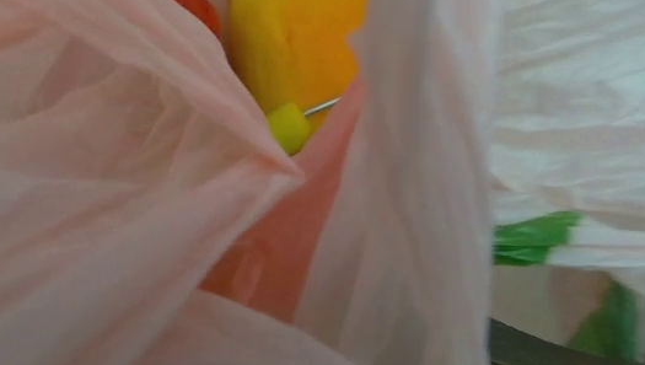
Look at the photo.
Operator: What's the spatial distance between pixel [129, 84] and the yellow fake fruit @ [296, 6]? A rough figure will do.
Robot: 3 inches
Operator: How far does the yellow fake fruit @ [296, 6] lie from the point of view of this shot? A rough figure will do.
Robot: 8 inches
Operator: Give the depth of pixel [129, 84] relative to the camera. A rough figure will do.
Robot: 8 inches
Operator: What's the depth to pixel [558, 85]? A rough figure will do.
Robot: 11 inches
Operator: how about pixel [521, 248], is it farther than 20 inches from the camera
Return a boolean.
Robot: false
Operator: I need the actual distance from pixel [60, 7] to pixel [558, 85], not the on-screen one. A rough figure will do.
Robot: 9 inches
